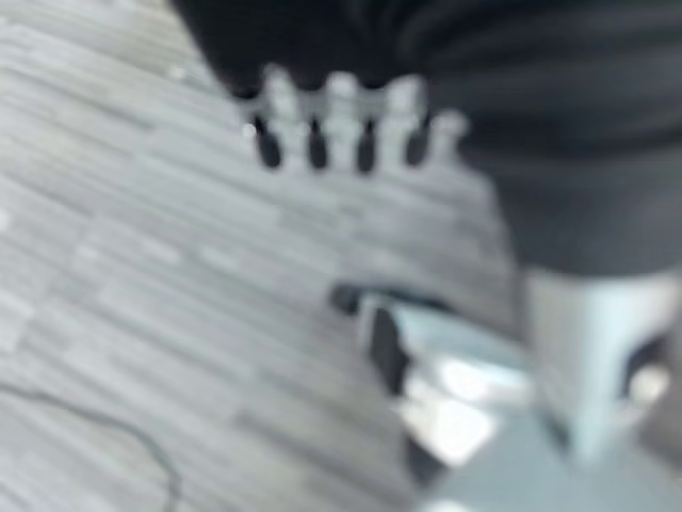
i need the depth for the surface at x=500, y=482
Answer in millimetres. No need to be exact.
170mm
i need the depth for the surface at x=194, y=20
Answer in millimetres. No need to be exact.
78mm
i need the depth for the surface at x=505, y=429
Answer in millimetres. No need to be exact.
197mm
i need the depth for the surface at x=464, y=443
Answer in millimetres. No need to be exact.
241mm
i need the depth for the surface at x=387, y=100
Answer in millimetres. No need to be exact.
110mm
